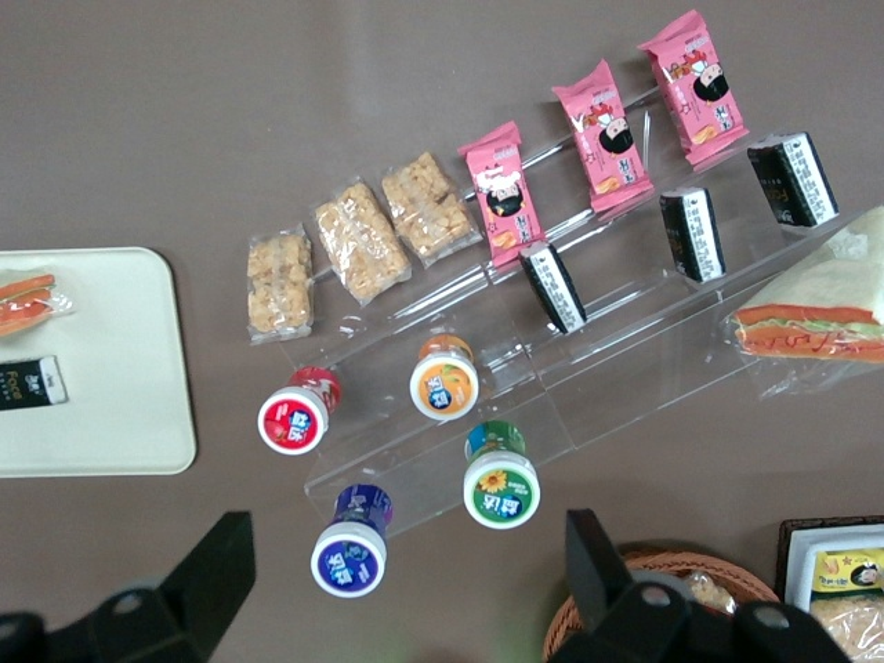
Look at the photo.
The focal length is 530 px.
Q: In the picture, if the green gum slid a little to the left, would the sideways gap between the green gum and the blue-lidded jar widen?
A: no
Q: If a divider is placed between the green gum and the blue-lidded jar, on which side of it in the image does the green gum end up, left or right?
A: right
